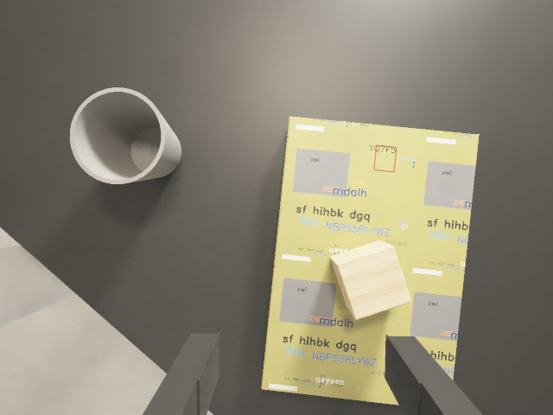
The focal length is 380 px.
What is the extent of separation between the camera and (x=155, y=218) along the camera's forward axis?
352 millimetres

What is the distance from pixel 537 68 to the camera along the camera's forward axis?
0.343 metres

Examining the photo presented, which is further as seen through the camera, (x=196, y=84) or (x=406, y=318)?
(x=196, y=84)

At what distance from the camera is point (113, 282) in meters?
0.354

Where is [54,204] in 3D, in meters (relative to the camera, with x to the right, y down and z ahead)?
(-0.207, -0.003, 0.355)

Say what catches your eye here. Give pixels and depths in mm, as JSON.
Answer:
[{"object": "book", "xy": [353, 210], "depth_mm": 315}, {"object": "block", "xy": [371, 279], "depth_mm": 273}, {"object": "cup", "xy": [123, 137], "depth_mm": 333}]

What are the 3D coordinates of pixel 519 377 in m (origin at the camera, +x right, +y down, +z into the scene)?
(0.220, 0.154, 0.344)

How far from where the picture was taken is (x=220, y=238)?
351 mm

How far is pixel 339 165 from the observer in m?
0.316

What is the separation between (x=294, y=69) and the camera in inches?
13.73

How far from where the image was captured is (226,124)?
350mm

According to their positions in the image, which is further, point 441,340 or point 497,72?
point 497,72

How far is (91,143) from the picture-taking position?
11.53 inches

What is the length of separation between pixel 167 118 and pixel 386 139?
0.197m

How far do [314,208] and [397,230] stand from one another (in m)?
0.071

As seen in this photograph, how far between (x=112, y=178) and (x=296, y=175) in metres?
0.142

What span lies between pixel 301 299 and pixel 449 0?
29.8 centimetres
